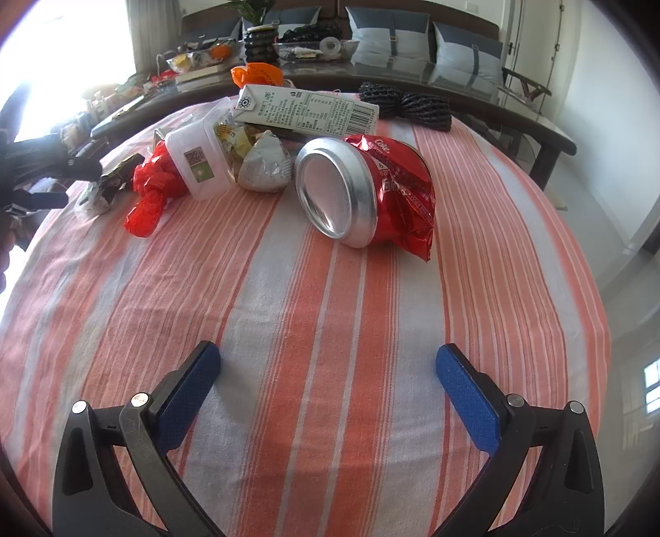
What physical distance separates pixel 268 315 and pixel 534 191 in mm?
273

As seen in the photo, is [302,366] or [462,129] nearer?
[302,366]

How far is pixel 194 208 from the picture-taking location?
0.171m

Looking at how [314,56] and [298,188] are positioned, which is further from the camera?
[314,56]

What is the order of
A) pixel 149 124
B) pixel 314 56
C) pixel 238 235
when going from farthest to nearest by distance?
pixel 314 56
pixel 149 124
pixel 238 235

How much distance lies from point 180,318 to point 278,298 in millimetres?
56

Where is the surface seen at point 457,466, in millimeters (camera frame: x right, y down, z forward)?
(56, 84, 75)

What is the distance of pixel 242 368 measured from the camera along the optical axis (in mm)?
105

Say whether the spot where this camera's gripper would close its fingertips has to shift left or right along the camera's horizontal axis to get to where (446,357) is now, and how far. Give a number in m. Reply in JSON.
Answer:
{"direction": "right", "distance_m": 0.050}

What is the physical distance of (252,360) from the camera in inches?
4.24

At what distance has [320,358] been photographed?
109mm

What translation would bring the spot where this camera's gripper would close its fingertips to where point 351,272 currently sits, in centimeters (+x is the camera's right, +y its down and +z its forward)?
(1.2, -3.7, 0.8)

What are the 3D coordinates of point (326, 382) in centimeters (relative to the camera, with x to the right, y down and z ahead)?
(0.0, 4.7, 10.3)

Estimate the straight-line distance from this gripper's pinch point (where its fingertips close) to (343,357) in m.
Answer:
0.021

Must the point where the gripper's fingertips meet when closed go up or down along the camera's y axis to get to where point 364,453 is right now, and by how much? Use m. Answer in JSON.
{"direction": "down", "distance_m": 0.037}

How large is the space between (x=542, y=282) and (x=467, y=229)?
67 millimetres

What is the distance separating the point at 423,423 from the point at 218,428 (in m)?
0.089

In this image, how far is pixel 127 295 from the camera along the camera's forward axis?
0.125m

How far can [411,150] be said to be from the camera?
0.401ft

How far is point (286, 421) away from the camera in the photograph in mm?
92

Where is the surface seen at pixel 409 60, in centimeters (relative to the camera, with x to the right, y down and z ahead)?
(55.6, -144.2, 121.1)

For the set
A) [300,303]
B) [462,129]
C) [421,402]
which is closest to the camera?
[421,402]

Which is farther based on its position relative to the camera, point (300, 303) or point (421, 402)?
point (300, 303)

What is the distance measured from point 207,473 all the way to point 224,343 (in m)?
0.064

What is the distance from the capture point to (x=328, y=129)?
17.1 centimetres

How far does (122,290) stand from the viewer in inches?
5.00

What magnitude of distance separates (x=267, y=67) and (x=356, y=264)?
19.3cm
